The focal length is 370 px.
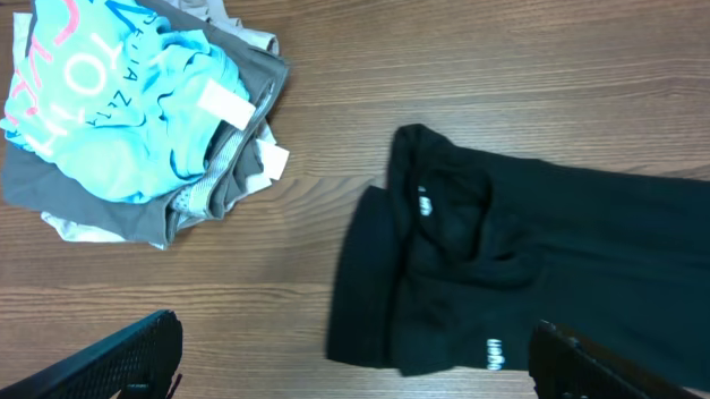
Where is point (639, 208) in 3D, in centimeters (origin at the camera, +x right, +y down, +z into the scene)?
(31.5, 0.9, 40.1)

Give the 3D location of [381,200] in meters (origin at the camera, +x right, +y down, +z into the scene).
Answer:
(0.030, 0.001, 0.429)

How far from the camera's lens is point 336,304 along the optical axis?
0.418 metres

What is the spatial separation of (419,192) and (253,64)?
0.224 meters

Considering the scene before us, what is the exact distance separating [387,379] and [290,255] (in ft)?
0.583

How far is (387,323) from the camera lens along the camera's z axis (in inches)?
15.66

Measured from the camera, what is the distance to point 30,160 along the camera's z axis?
14.78 inches

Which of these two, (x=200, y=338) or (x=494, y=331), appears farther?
(x=200, y=338)

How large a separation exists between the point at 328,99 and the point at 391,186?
0.133 meters

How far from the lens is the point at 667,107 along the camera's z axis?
42.2 centimetres

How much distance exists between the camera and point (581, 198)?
409 mm

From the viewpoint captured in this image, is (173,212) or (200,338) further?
(200,338)

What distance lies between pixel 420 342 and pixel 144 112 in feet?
1.175

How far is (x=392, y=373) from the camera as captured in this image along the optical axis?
40.9 cm

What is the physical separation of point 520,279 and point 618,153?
7.62 inches

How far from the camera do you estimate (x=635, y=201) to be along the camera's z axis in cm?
40.4

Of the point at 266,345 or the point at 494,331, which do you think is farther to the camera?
the point at 266,345

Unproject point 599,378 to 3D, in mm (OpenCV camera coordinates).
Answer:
(46, 34, 69)

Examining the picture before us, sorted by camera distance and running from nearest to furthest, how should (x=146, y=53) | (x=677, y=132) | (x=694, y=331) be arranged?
(x=146, y=53) < (x=694, y=331) < (x=677, y=132)

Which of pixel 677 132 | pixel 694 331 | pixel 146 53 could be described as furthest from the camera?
pixel 677 132

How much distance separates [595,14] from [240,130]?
442mm

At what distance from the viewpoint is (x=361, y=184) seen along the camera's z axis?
1.434 ft

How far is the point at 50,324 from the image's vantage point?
1.452ft
